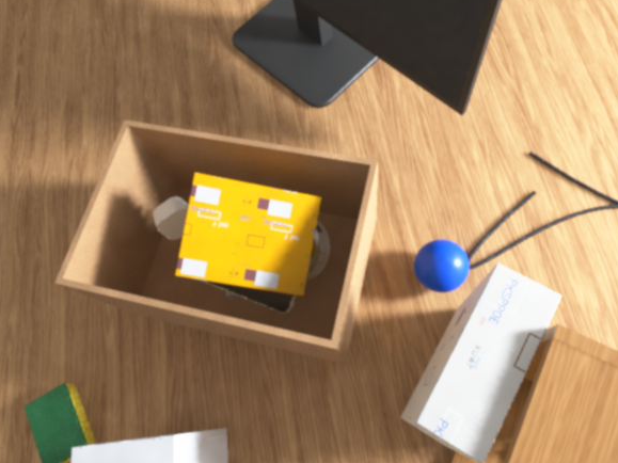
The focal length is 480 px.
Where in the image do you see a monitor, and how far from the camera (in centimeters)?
(380, 17), 57.8 centimeters

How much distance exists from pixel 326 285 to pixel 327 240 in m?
0.080

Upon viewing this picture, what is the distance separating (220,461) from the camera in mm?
552

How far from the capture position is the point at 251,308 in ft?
2.093

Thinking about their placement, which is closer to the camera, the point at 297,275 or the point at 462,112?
the point at 297,275

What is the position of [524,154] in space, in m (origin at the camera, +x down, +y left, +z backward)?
(-0.109, -0.305, -0.670)

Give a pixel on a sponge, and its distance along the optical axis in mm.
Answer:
[59, 426], 593 mm

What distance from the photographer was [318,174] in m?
0.558

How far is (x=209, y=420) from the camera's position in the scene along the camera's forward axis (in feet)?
1.964

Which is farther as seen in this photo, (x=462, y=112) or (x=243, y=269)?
(x=462, y=112)

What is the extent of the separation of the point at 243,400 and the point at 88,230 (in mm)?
276

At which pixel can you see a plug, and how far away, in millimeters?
(171, 218), 567 millimeters

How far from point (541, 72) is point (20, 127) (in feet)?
2.729

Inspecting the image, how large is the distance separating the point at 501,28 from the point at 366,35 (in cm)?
26.5

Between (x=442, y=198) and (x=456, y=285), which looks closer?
(x=456, y=285)

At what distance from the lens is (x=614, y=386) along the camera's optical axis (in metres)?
0.360

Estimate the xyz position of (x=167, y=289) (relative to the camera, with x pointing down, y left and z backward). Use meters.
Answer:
(0.080, 0.195, -0.662)

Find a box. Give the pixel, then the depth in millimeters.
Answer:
[248, 235], 511 millimeters

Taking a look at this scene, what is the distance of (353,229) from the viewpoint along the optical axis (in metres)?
0.659

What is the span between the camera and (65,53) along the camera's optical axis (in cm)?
83.7

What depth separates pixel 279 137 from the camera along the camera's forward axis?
72.8 cm
